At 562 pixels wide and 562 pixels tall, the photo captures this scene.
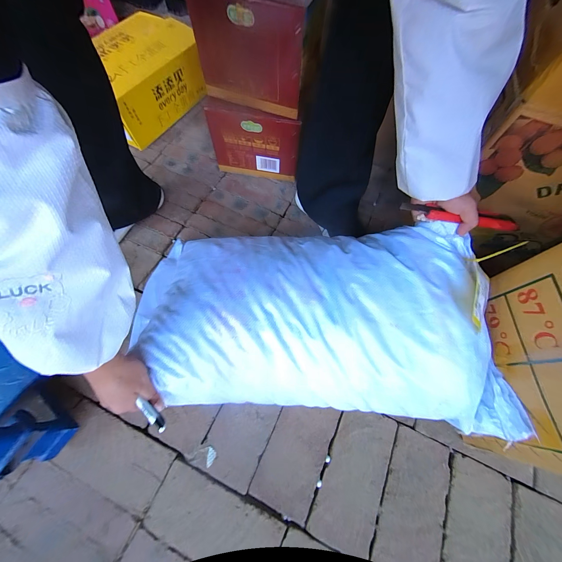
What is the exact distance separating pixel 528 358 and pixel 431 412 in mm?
154

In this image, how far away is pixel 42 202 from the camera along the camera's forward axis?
167 mm

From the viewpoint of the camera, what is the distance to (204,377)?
1.171 ft

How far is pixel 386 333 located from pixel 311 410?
0.802 feet

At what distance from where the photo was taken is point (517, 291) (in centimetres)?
36.4

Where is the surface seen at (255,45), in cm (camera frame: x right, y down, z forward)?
(-5.1, -45.9, 47.3)

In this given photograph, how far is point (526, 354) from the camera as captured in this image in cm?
34.5

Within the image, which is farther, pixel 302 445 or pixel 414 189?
pixel 302 445

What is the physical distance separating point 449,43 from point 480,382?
1.376ft

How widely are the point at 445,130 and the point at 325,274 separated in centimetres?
23.0

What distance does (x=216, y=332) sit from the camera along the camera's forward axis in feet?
1.192

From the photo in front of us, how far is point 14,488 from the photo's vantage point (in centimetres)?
42.3

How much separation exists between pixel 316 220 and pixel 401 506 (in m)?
0.600

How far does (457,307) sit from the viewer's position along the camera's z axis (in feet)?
1.154

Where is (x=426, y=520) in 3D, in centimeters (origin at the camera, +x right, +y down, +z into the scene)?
(25.4, 41.8, 42.4)

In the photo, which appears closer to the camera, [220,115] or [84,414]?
[84,414]

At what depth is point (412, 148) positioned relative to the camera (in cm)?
30.9

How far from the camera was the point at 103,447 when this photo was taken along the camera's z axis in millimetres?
454

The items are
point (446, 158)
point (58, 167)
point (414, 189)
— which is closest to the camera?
point (58, 167)

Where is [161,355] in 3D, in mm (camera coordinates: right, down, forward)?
(-171, 107, 348)

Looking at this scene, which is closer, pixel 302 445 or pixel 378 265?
pixel 378 265

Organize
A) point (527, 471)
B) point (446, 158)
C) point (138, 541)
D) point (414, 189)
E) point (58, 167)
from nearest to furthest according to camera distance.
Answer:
point (58, 167) → point (446, 158) → point (414, 189) → point (138, 541) → point (527, 471)

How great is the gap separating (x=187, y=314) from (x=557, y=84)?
0.557m
